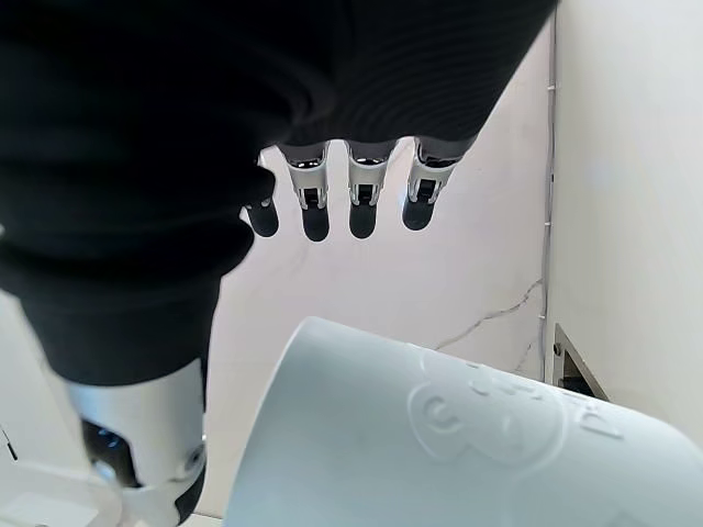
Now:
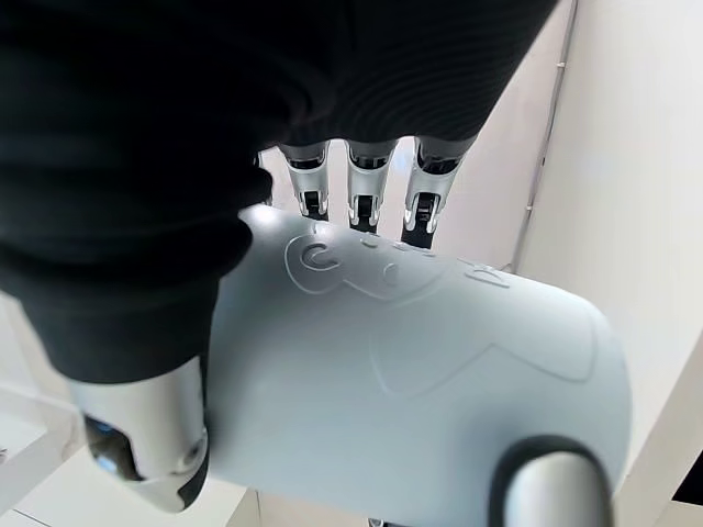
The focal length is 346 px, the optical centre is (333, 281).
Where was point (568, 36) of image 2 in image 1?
[553, 60]
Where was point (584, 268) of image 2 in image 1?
[620, 281]
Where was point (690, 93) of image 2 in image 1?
[690, 104]
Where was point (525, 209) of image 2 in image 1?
[544, 225]
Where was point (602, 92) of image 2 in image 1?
[599, 108]
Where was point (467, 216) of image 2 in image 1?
[486, 241]
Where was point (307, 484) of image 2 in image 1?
out of view
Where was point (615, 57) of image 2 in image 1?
[605, 74]
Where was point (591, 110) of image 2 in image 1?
[591, 125]
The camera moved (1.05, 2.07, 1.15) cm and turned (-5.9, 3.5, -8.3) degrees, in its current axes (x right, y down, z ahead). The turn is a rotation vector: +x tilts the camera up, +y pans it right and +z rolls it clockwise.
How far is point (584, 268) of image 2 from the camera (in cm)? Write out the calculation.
Same point in image 1: (620, 281)
Lens distortion: small
With the camera's turn undone = (620, 281) rotated by (5.9, -3.5, 8.3) degrees = (586, 284)
Shift in y = 284 - 268 = 16 px
Pixels from centre = 284 - 281 = 3 px
Depth = (focal length * move down - pixels from centre * move ahead) / shift = (346 * 2.07 - 3 * 1.15) / 16 = (716.22 - 3.45) / 16 = 712.77 / 16 = 44.5 cm
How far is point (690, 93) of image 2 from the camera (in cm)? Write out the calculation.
Same point in image 1: (690, 104)
Lens distortion: too large to triangulate
Estimated depth ~ 29.1 cm
